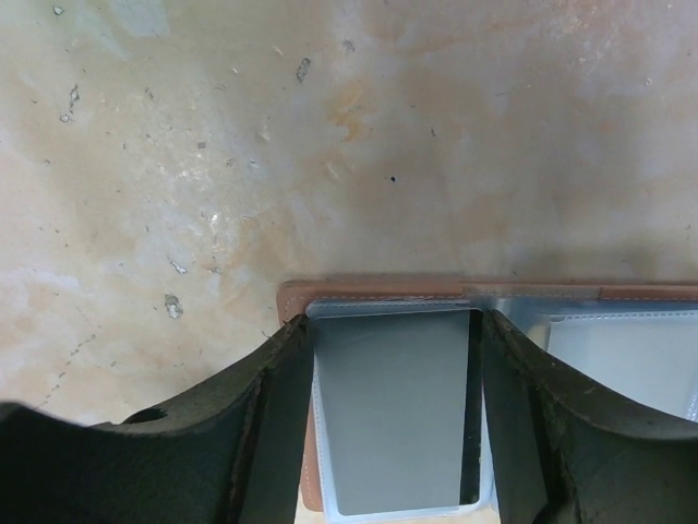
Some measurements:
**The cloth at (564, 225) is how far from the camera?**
I can't spot any cloth.

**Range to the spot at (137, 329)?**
16.4 cm

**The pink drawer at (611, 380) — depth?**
I can't spot any pink drawer.

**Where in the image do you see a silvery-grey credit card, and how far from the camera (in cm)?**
(390, 409), 16.0 cm

